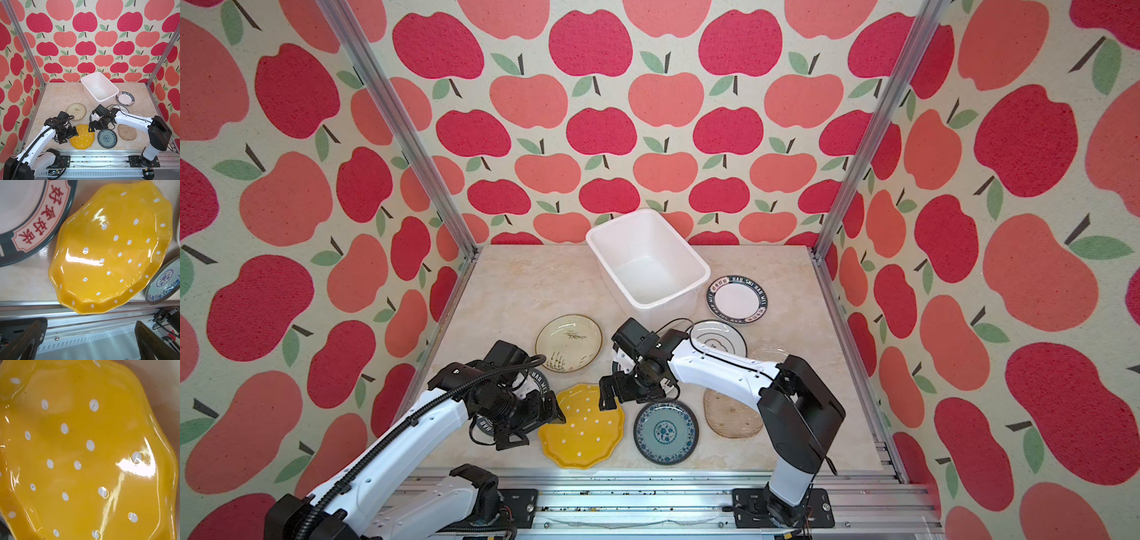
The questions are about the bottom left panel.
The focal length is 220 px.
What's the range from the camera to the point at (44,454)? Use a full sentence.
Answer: Along the camera's viewing axis, the point at (44,454) is 21.0 cm out.
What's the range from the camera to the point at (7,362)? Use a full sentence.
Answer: Along the camera's viewing axis, the point at (7,362) is 19.1 cm out.
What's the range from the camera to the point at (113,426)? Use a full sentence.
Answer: Along the camera's viewing axis, the point at (113,426) is 15.9 cm out.
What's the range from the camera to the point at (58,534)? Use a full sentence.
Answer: Along the camera's viewing axis, the point at (58,534) is 22.2 cm out.
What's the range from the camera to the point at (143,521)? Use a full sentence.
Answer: Along the camera's viewing axis, the point at (143,521) is 15.7 cm out.
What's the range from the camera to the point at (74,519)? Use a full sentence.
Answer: Along the camera's viewing axis, the point at (74,519) is 20.4 cm out.
